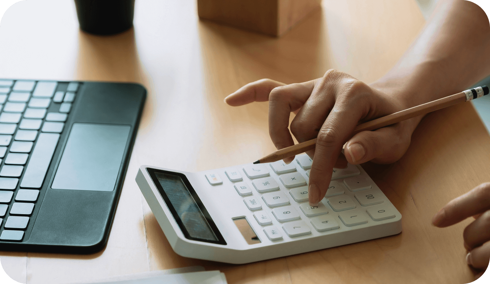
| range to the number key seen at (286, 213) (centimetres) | 45.0 |
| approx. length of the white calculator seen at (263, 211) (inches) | 6.9 |
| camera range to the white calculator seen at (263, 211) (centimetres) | 45.2 |
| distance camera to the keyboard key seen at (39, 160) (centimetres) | 50.2 |
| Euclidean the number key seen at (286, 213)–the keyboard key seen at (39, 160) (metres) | 0.200 |
